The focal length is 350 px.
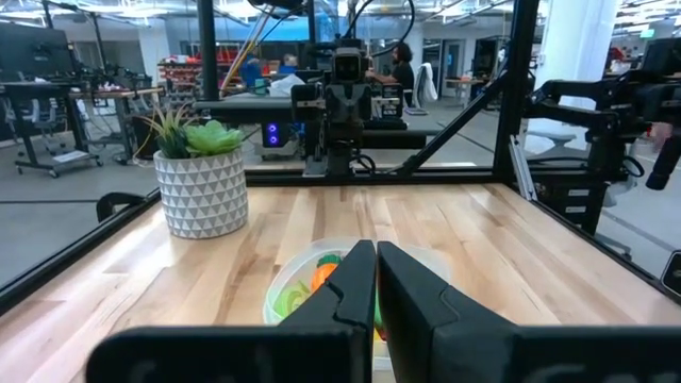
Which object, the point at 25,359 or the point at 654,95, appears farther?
the point at 654,95

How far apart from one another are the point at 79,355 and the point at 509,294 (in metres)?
0.442

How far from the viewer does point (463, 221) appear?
58.8 centimetres

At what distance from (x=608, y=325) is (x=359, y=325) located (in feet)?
1.320

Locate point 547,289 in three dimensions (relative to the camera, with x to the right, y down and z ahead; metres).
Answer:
(0.235, 0.110, 0.394)

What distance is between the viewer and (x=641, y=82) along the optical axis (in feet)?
2.082

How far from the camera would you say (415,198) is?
27.38 inches

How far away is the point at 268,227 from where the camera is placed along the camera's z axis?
0.576 metres

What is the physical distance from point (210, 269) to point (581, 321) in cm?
43.1

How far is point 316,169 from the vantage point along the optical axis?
2.561 ft

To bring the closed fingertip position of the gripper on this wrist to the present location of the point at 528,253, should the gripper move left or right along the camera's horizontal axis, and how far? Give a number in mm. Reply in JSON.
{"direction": "right", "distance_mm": 249}

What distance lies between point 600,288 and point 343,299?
0.447 meters

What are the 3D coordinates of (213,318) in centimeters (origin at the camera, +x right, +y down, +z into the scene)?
(-13.6, 12.9, 35.7)

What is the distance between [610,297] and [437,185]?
42.0cm

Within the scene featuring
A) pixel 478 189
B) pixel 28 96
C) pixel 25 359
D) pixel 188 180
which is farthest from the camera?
pixel 28 96

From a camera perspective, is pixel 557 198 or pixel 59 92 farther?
pixel 59 92

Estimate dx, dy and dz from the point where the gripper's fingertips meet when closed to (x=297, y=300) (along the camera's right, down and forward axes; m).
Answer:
(-0.054, 0.081, 0.216)

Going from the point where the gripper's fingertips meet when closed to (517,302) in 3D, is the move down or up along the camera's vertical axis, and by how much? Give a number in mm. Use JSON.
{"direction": "down", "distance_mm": 99}

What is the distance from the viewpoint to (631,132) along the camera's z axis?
690 millimetres

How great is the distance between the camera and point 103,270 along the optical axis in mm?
447

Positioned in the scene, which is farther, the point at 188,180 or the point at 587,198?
the point at 587,198

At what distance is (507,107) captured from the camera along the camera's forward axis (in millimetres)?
745

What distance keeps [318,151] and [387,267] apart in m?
0.690

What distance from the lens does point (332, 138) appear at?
0.739m

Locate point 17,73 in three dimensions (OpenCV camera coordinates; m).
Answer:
(-3.134, -1.162, 3.284)

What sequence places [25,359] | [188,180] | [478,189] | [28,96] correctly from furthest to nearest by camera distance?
[28,96] → [478,189] → [188,180] → [25,359]

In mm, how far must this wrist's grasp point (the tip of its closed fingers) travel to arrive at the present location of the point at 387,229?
461
